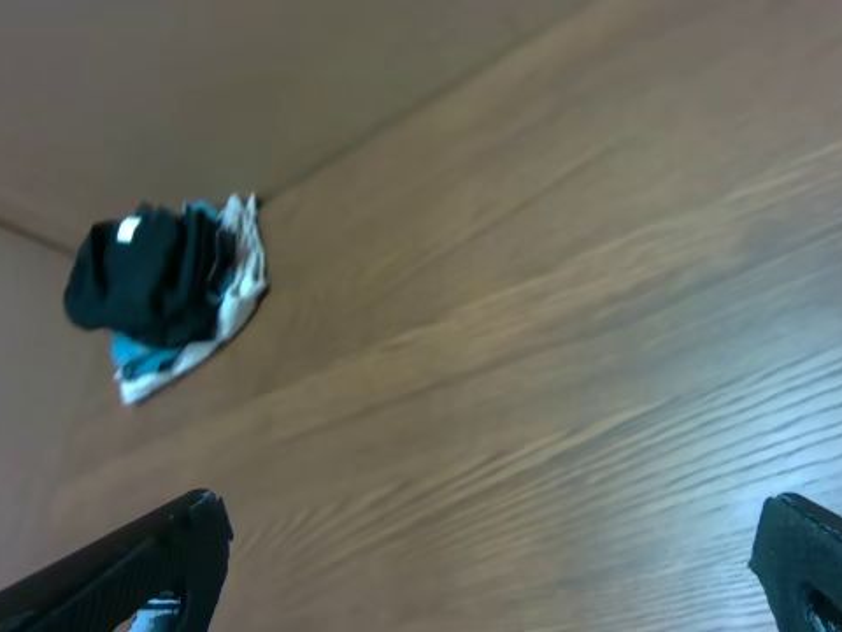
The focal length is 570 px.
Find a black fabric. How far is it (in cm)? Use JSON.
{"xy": [142, 283], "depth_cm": 74.3}
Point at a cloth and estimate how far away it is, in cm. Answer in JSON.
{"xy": [244, 290], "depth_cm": 79.5}
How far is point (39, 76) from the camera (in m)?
0.74
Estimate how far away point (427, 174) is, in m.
0.74
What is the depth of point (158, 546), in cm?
7.6
